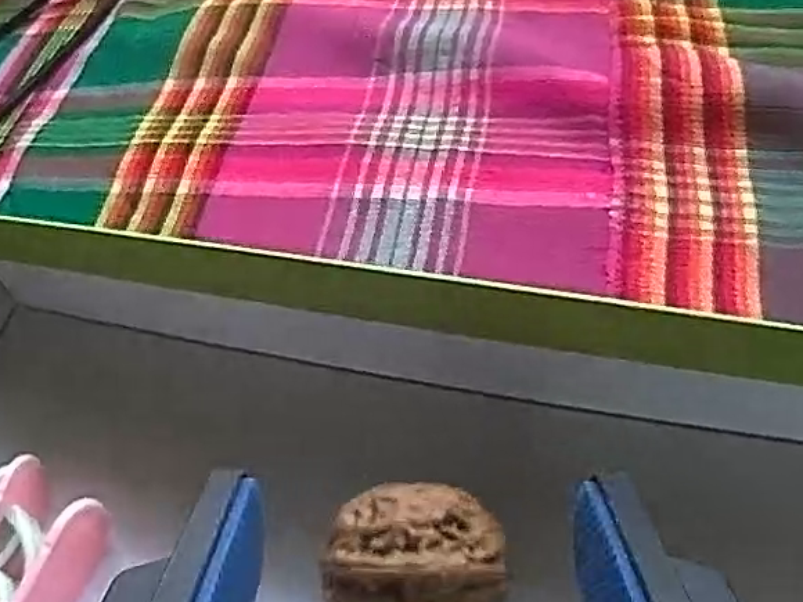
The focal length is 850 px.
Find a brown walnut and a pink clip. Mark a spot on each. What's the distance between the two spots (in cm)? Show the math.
Brown walnut: pixel (414, 566), depth ≈ 12.1 cm
Pink clip: pixel (3, 570), depth ≈ 13.8 cm
Difference across the image ≈ 7.6 cm
Depth difference = 13.8 - 12.1 = 1.7 cm
Total distance = sqrt(difference across the image^2 + depth difference^2) = sqrt(7.6^2 + 1.7^2) = 7.8 cm
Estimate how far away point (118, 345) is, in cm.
18.1
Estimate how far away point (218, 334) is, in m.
0.173
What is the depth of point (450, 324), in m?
0.145
